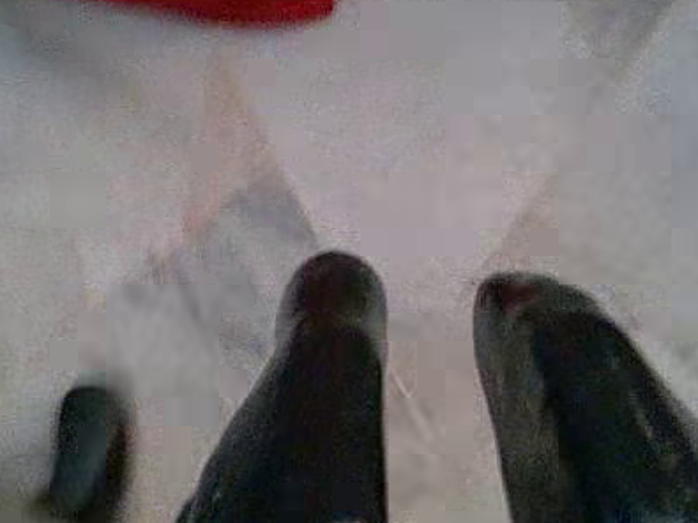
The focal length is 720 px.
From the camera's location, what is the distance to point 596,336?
0.075m

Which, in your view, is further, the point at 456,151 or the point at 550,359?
the point at 456,151

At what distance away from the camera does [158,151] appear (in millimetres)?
652

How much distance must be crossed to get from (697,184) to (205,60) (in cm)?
44.9

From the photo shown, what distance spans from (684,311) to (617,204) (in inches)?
4.29

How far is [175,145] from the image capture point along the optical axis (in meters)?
0.650

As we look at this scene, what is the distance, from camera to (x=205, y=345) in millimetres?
652

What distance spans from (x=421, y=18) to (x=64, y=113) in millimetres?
342

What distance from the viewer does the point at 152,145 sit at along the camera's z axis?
0.652 meters

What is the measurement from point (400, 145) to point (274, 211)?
0.127 metres

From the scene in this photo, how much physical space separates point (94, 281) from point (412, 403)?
313 mm

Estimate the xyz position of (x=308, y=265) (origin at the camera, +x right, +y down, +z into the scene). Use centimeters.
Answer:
(-0.6, 0.1, 9.9)

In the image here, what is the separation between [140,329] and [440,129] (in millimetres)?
329

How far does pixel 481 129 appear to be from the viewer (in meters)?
0.633

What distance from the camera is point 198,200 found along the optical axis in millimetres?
650

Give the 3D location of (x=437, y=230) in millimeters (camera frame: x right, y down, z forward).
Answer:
(78, -28, 636)

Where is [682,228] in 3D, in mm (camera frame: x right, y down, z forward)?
(289, -29, 623)

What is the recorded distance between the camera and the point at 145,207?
65.3 centimetres

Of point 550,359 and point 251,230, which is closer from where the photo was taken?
point 550,359

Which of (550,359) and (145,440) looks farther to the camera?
(145,440)

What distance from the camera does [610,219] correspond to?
2.056 feet
